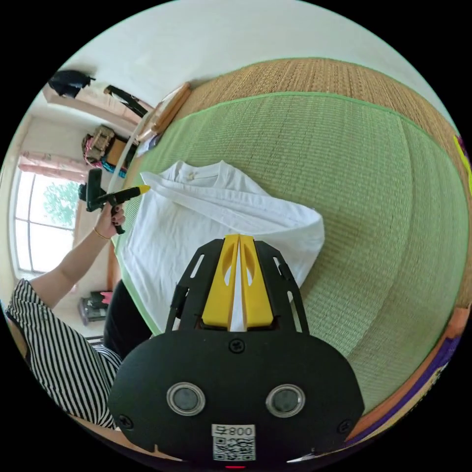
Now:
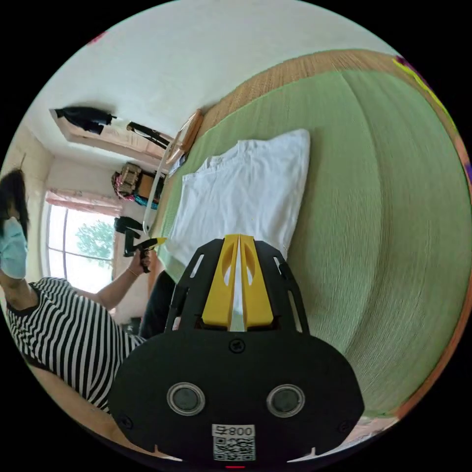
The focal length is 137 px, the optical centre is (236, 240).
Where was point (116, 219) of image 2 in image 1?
[81, 185]
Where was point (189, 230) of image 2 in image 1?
[147, 255]
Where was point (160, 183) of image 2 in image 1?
[131, 151]
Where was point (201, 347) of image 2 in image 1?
on the gripper
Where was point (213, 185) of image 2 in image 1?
[177, 214]
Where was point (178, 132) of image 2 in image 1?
[159, 102]
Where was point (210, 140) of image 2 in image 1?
[187, 132]
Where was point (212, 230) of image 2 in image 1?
[171, 277]
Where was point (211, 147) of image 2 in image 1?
[186, 145]
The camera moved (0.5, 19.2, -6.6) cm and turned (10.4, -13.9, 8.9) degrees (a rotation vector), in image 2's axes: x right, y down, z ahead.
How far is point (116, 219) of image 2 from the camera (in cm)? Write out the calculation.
Match in image 1: (81, 185)
Lens distortion: too large to triangulate
Depth by eye ≈ 220.1 cm
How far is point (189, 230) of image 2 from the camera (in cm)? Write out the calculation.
Match in image 1: (147, 255)
Lens distortion: too large to triangulate
Depth by eye ≈ 48.6 cm
